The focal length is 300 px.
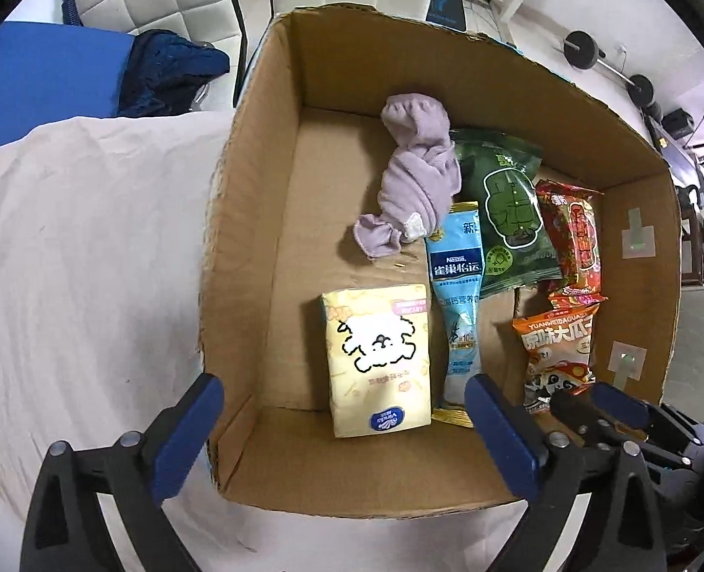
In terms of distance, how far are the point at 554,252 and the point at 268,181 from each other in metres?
0.201

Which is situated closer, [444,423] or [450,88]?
[450,88]

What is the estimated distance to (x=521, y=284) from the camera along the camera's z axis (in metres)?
0.198

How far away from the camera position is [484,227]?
0.199 m

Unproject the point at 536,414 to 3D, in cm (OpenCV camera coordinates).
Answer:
(16.4, 11.3, 21.1)

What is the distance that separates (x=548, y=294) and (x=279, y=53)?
0.248 metres

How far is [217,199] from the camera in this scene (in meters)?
0.099

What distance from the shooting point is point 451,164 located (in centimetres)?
17.5

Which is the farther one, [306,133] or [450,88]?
[306,133]

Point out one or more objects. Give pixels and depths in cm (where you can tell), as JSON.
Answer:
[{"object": "green snack bag", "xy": [511, 210], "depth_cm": 18.5}, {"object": "yellow tissue pack", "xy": [377, 358], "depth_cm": 16.2}, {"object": "lilac cloth", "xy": [416, 180], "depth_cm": 17.1}, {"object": "red snack bag", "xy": [576, 239], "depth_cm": 19.0}, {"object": "pale pink cloth", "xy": [71, 258]}, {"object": "orange snack bag", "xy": [552, 347], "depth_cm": 18.9}]

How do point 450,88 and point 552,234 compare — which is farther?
point 552,234

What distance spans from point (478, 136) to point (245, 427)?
0.253 metres

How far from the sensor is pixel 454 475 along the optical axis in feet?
0.455

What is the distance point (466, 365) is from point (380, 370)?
0.238 feet

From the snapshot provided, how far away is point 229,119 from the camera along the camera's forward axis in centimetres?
20.8

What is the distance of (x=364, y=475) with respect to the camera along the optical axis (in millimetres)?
137

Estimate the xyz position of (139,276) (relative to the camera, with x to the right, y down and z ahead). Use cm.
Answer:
(-16.8, -0.8, 19.5)

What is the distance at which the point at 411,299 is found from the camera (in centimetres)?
16.7
